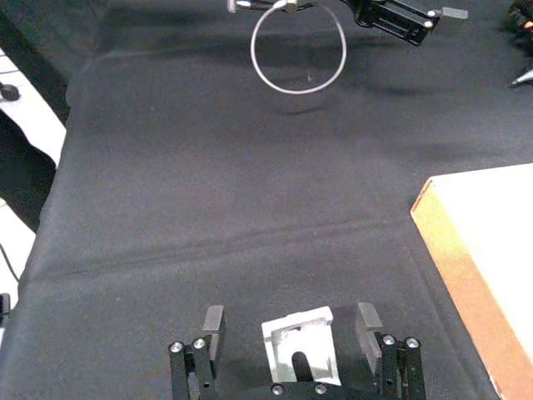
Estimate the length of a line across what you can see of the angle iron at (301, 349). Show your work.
Real size: about 3.6 cm
Endpoints: (266, 354), (333, 345)
Apparent size = sqrt((333 - 266)^2 + (354 - 345)^2) = 68 px
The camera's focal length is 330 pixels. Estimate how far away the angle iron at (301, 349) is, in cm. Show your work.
Depth = focal length * real size / apparent size = 330 * 3.6 / 68 = 17.5 cm
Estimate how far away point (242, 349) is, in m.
0.19
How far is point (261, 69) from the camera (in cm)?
35.4
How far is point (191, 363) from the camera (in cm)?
13.0
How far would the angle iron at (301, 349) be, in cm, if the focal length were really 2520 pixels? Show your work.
Depth = focal length * real size / apparent size = 2520 * 3.6 / 68 = 133.4 cm
